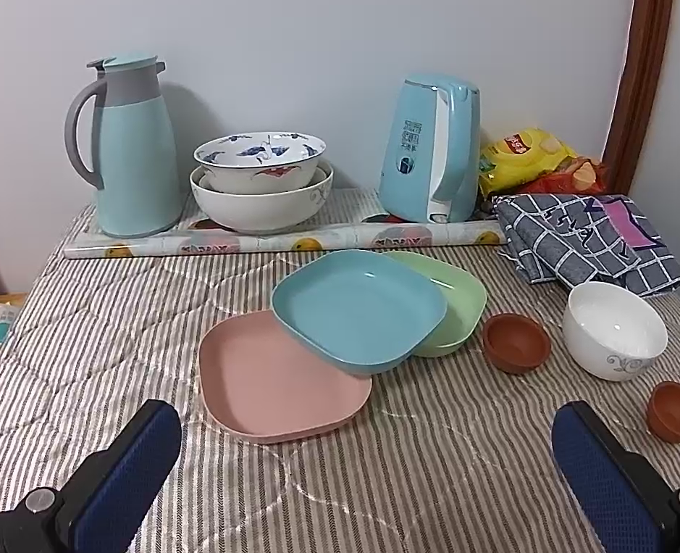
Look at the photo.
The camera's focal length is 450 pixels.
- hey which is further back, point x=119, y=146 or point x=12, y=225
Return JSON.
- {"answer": "point x=12, y=225"}
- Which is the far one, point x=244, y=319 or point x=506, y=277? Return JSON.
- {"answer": "point x=506, y=277"}
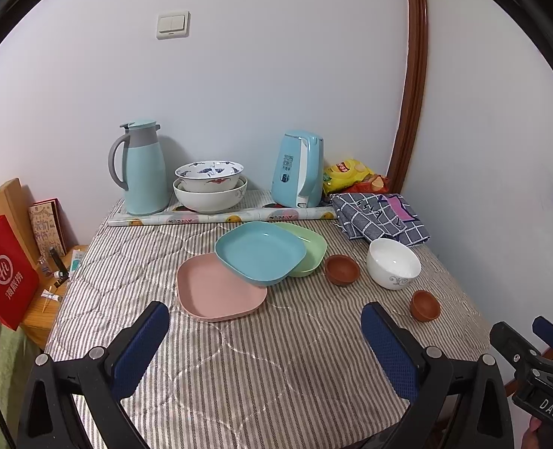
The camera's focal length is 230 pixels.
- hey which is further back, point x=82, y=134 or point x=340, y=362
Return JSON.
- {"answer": "point x=82, y=134"}
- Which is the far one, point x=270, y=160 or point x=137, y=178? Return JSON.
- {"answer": "point x=270, y=160"}
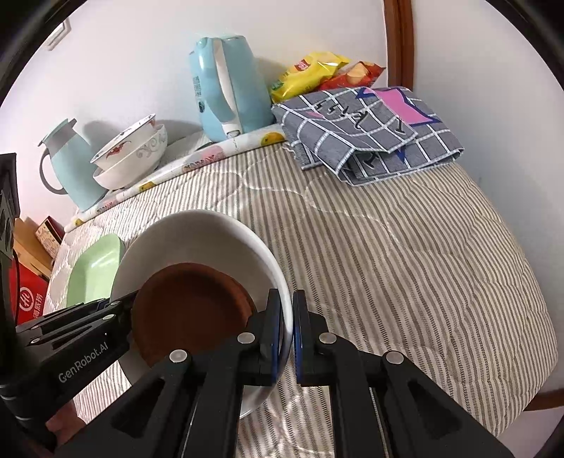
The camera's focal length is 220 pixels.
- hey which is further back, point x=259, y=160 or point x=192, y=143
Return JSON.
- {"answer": "point x=192, y=143"}
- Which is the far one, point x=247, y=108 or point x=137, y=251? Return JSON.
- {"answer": "point x=247, y=108"}
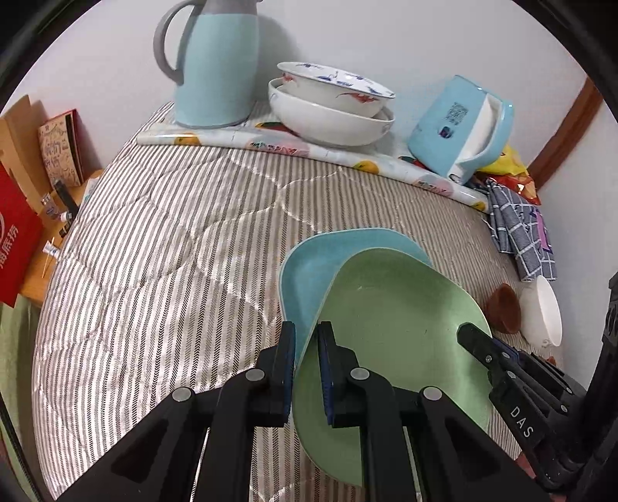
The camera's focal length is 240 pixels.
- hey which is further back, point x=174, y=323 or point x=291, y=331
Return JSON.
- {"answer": "point x=174, y=323"}
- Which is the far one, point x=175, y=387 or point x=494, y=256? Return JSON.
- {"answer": "point x=494, y=256"}
